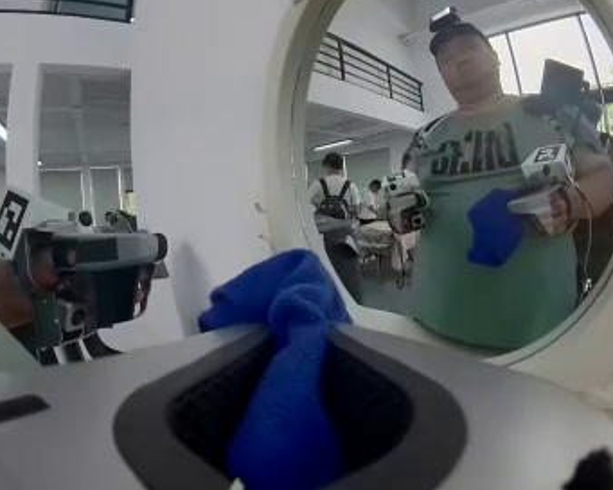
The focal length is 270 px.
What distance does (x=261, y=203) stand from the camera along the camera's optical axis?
1.586ft

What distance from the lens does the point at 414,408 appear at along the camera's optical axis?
0.061 metres

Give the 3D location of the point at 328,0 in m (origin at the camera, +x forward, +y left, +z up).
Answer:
(0.316, -0.038, 0.372)

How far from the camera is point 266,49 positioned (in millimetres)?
430

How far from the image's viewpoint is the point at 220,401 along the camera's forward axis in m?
0.079

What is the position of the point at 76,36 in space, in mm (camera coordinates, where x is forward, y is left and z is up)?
(1327, 1830, 1550)

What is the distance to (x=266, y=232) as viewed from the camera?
1.611 ft

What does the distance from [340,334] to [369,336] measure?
11 millimetres

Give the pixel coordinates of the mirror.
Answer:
(488, 144)

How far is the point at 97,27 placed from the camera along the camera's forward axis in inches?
55.55

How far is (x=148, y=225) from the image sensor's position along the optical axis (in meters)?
1.570

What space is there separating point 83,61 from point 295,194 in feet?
7.751

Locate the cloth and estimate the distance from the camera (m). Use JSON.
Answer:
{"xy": [283, 402], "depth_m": 0.088}

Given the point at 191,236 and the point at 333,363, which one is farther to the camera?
the point at 191,236

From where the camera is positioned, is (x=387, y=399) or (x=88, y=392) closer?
(x=88, y=392)

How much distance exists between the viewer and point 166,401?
0.187 ft

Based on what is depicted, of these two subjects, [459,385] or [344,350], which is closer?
[459,385]

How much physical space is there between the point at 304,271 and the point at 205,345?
4.6cm

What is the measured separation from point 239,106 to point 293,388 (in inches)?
23.05
